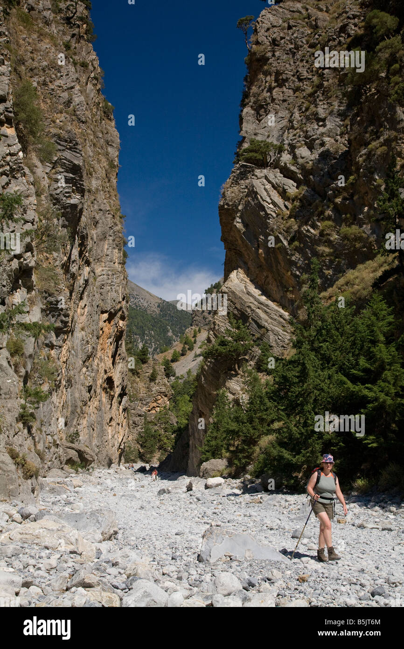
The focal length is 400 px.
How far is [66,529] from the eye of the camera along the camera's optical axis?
606 cm

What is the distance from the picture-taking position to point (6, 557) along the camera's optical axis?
4.84m

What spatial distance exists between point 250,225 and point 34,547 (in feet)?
92.4

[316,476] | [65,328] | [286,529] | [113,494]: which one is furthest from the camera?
[65,328]

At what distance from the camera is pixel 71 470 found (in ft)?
63.6

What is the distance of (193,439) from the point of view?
32906 mm

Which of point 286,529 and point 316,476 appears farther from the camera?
point 286,529

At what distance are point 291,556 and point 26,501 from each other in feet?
18.4

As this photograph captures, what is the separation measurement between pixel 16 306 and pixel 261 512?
8909 mm

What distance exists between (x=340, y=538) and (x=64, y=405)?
19.2 m

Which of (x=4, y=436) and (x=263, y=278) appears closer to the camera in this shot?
(x=4, y=436)

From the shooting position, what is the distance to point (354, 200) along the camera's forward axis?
2442cm

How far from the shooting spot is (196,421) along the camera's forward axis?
108 feet

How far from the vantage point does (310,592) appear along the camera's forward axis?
4.36 metres

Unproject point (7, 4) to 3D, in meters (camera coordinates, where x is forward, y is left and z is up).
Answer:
(22.16, 10.81, 17.77)

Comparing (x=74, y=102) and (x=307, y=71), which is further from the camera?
(x=307, y=71)

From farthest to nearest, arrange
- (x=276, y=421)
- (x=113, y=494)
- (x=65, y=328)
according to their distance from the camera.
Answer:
(x=65, y=328) > (x=276, y=421) > (x=113, y=494)

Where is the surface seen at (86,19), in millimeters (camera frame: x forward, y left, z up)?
(33500, 9717, 25656)

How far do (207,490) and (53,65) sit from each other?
26.1m

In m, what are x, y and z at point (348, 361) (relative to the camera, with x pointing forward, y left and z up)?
(13.09, -4.83, -1.20)

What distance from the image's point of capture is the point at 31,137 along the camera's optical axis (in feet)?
60.6

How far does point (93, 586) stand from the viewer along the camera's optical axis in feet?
13.5
